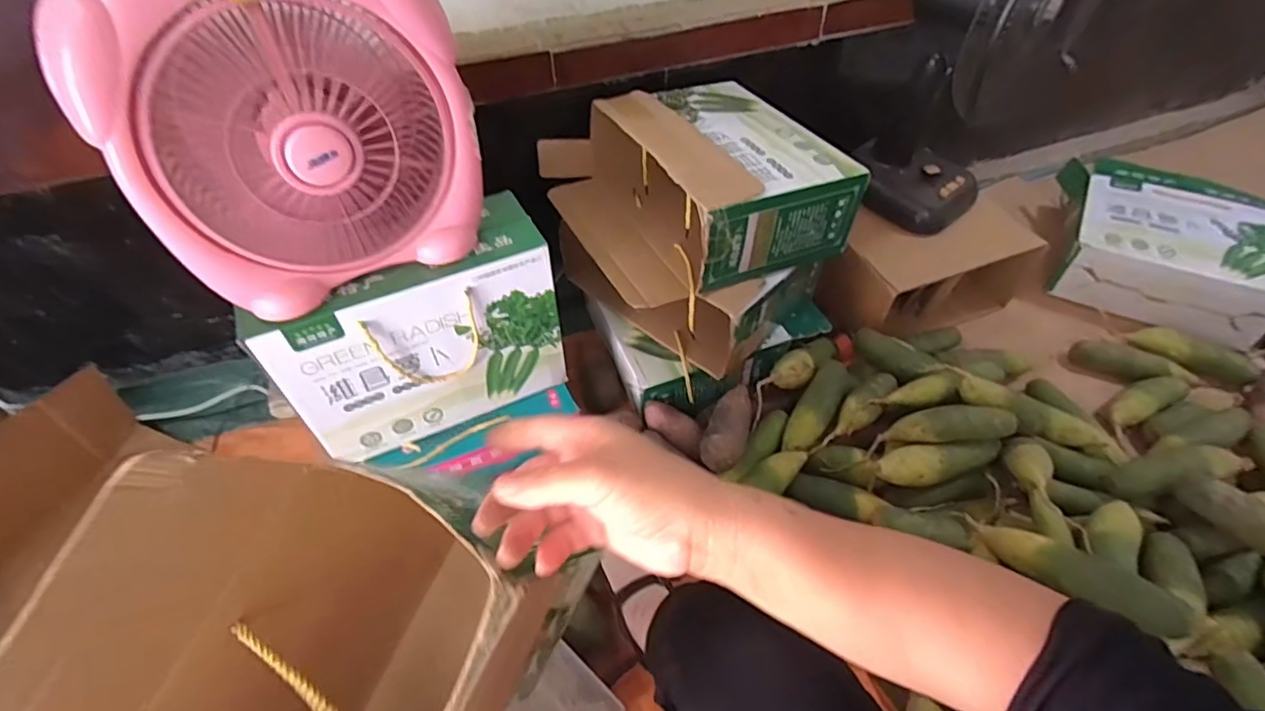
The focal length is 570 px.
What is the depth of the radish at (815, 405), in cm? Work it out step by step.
Opposite edges: (839, 361), (783, 450)
True size ≈ 17.0 cm
Size in the image = √((839 − 783)² + (450 − 361)²) = 105 px
Depth = focal length × true size / size in the image = 570 × 17.0 / 105 = 92.3 cm
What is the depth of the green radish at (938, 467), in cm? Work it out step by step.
Opposite edges: (876, 463), (997, 457)
True size ≈ 18.1 cm
Size in the image = √((997 − 876)² + (463 − 457)²) = 121 px
Depth = focal length × true size / size in the image = 570 × 18.1 / 121 = 85.3 cm
